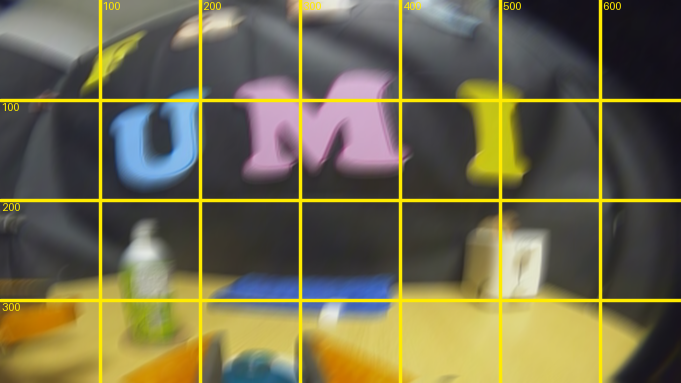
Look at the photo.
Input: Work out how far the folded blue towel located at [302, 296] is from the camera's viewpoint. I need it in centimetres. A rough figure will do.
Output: 43
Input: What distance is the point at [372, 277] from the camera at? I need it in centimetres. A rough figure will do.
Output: 54
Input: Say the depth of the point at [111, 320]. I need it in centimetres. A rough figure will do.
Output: 24
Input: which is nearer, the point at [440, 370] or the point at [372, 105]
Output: point at [440, 370]
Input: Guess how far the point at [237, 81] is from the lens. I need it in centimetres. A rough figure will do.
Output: 52
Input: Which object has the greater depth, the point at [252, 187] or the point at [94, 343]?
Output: point at [252, 187]
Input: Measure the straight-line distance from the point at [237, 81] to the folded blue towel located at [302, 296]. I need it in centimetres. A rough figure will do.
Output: 53
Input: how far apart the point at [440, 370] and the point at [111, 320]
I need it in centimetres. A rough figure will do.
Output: 46
